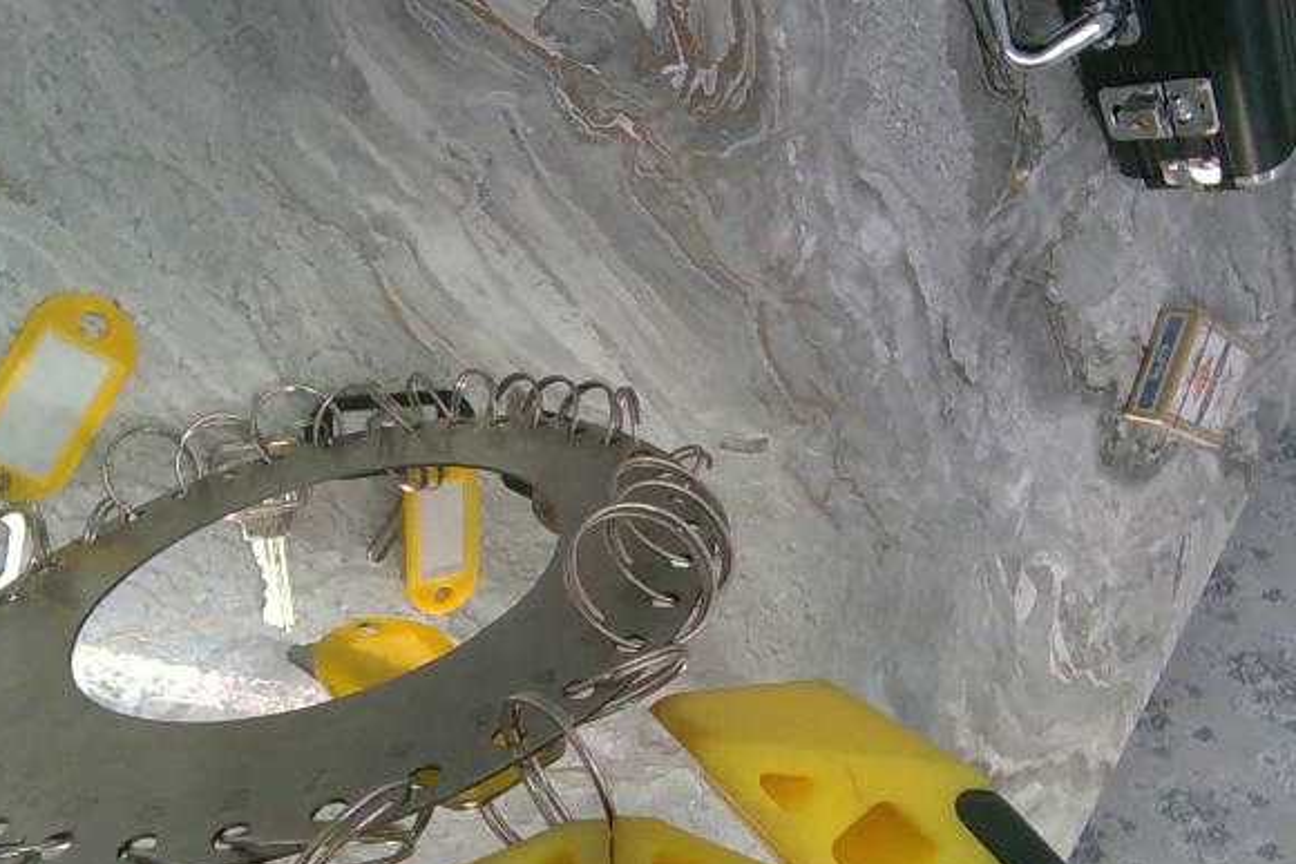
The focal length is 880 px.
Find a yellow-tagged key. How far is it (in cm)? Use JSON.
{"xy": [56, 385], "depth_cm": 19.1}
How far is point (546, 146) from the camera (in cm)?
23.7
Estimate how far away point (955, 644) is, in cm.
43.6
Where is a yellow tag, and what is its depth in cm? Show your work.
Location: (439, 514)
Edge pixels: (405, 541), (479, 541)
Apparent size = 479 - 405 = 74 px
True size: about 2.2 cm
Distance = focal length * true size / apparent size = 880 * 2.2 / 74 = 26.2 cm
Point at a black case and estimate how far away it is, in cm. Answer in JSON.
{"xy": [1223, 50], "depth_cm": 30.8}
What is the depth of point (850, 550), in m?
0.366
